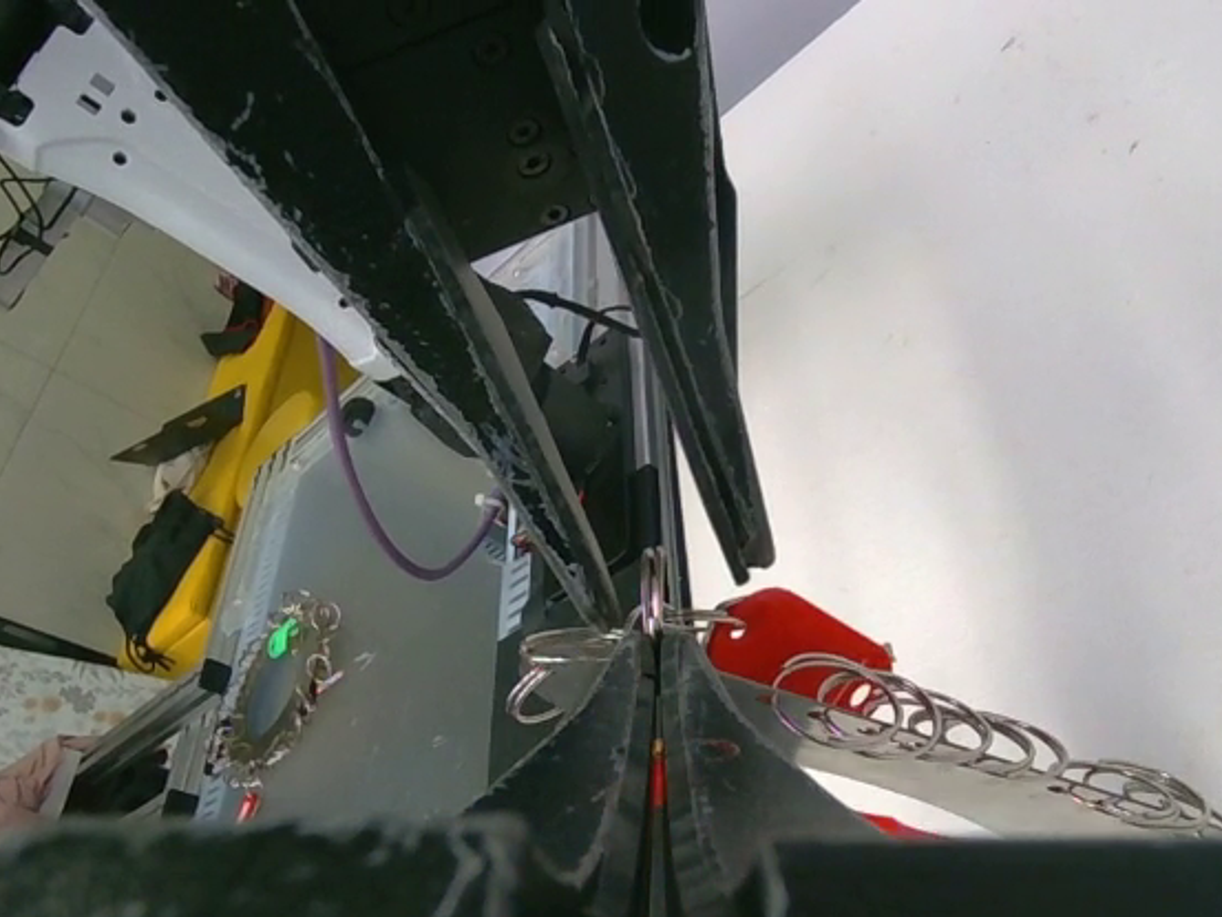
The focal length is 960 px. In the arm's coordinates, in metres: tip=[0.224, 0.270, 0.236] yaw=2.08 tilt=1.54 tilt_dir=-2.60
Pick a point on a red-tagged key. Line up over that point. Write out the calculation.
Red-tagged key: at (787, 628)
Where the gripper would land: (839, 754)
Error right in the image ≈ 0.006 m, after correcting for the viewing angle (in raw pixels, the point is left of the landing spot)
Error up in the image ≈ 0.014 m
Image right, in the arm's axes = (cos(yaw), sin(yaw)) = (cos(2.08), sin(2.08)) = (-0.487, 0.873)
Image up, in the arm's axes = (-sin(yaw), cos(yaw)) = (-0.873, -0.487)
Move = error right · image right + error up · image up = 0.006 · (-0.487, 0.873) + 0.014 · (-0.873, -0.487) = (-0.015, -0.002) m
Goal = tip + move = (0.224, 0.270) + (-0.015, -0.002) = (0.209, 0.268) m
Length of the move = √((-0.015)² + (-0.002)²) = 0.015 m
Already lined up (within 0.02 m)? 0.015 < 0.02, so yes
